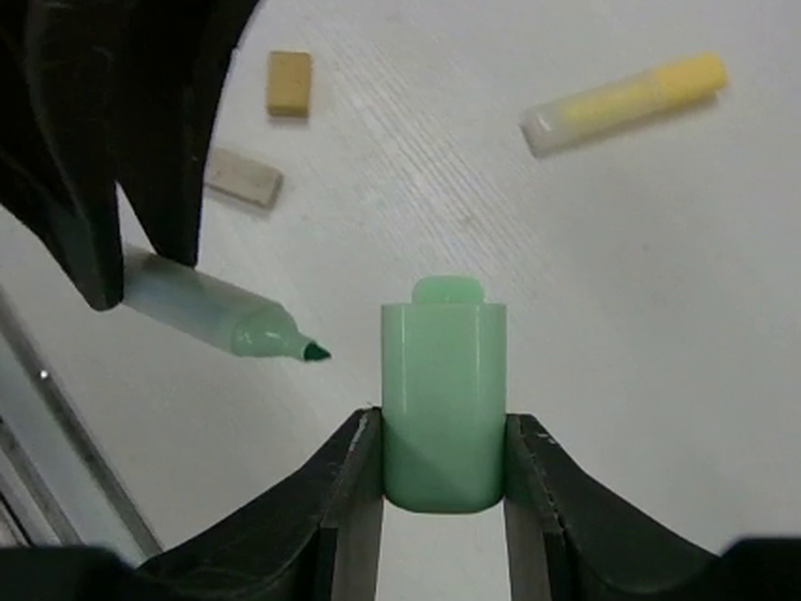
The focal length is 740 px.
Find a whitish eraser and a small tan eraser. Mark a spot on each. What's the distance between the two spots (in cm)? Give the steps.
Whitish eraser: pixel (234, 176), depth ≈ 37.5 cm
Small tan eraser: pixel (289, 83), depth ≈ 38.8 cm
Offset in the image plane ≈ 5.8 cm
Depth offset = 38.8 - 37.5 = 1.3 cm
Straight-line distance = sqrt(offset in the image plane^2 + depth offset^2) = sqrt(5.8^2 + 1.3^2) = 5.9 cm
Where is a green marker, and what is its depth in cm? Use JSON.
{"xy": [227, 317], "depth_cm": 21.3}
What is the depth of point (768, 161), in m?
0.417
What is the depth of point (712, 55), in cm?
41.0
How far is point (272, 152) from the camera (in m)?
0.390
